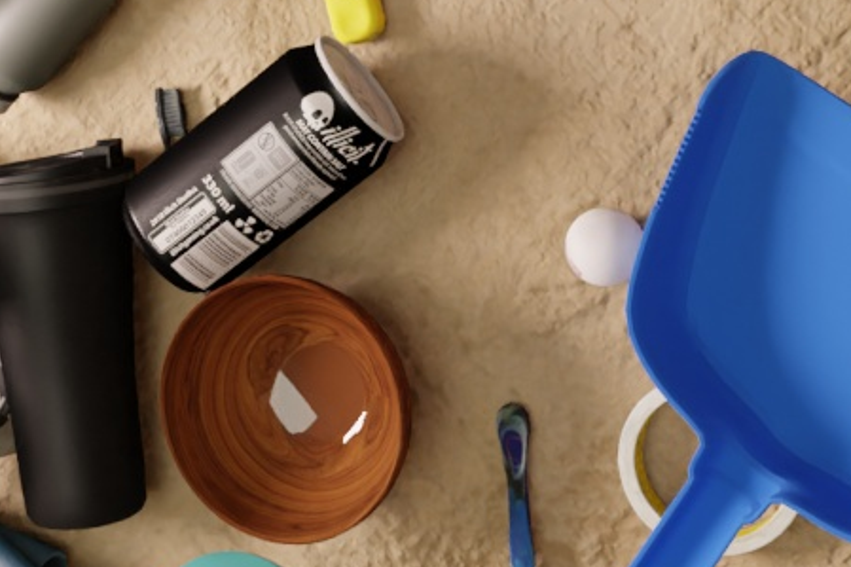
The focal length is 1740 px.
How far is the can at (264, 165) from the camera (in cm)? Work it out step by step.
Endpoints: (144, 256), (373, 73)
True size ≈ 16.0 cm
Size in pixels = sqrt((373 - 144)^2 + (256 - 73)^2) = 293 px
Distance = focal length * true size / size in pixels = 1740 * 16.0 / 293 = 95.0 cm
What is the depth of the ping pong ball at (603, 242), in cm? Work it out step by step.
Endpoints: (603, 207), (603, 288)
True size ≈ 4.1 cm
Size in pixels = 288 - 207 = 81 px
Distance = focal length * true size / size in pixels = 1740 * 4.1 / 81 = 88.1 cm
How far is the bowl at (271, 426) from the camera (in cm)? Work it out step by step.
Endpoints: (291, 276), (291, 545)
True size ≈ 14.9 cm
Size in pixels = 545 - 276 = 269 px
Distance = focal length * true size / size in pixels = 1740 * 14.9 / 269 = 96.4 cm
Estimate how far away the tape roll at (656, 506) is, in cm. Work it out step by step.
Endpoints: (623, 422), (765, 548)
True size ≈ 9.6 cm
Size in pixels = sqrt((765 - 623)^2 + (548 - 422)^2) = 190 px
Distance = focal length * true size / size in pixels = 1740 * 9.6 / 190 = 87.9 cm
